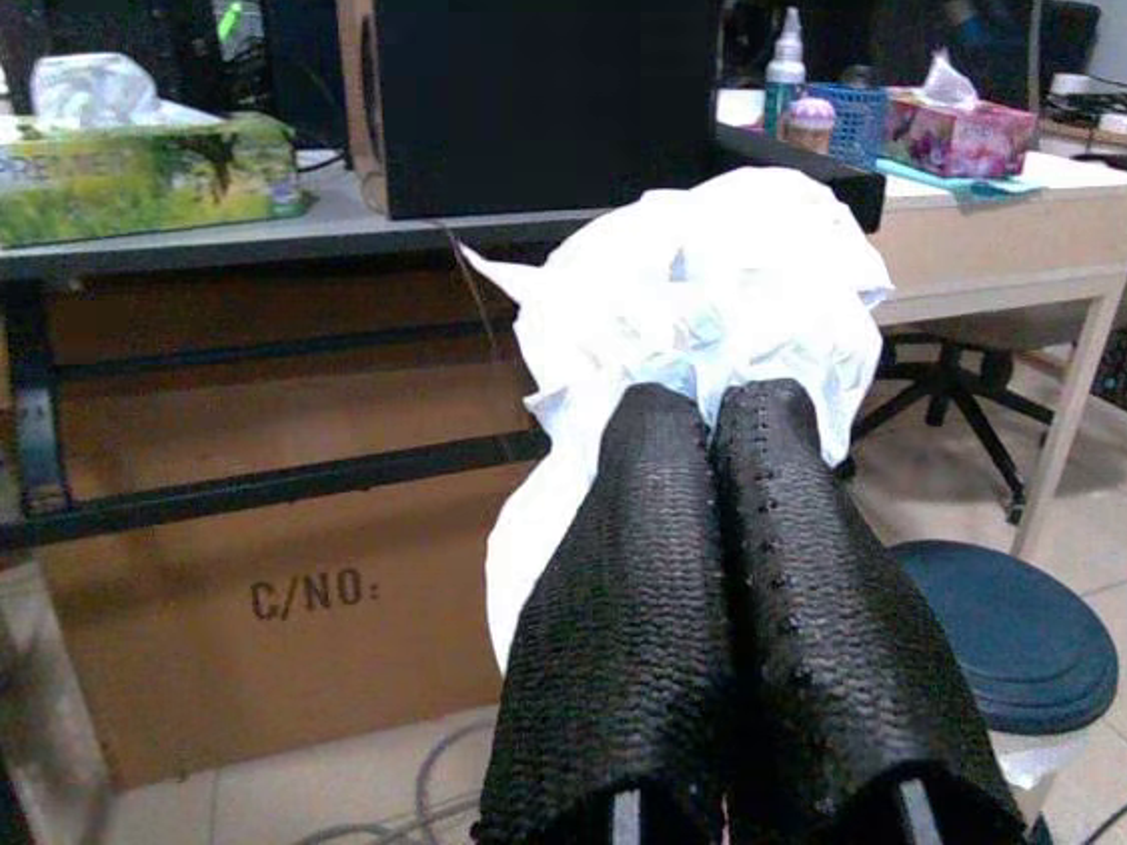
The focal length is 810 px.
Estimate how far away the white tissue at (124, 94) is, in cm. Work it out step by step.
Physical size: about 4.8 cm
Endpoints: (123, 54), (126, 124)
Apparent size = sqrt((126 - 123)^2 + (124 - 54)^2) = 70 px
Distance from the camera = focal length * physical size / apparent size = 810 * 4.8 / 70 = 55.5 cm
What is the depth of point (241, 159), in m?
0.55
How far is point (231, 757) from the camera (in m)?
0.91
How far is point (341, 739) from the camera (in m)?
0.96
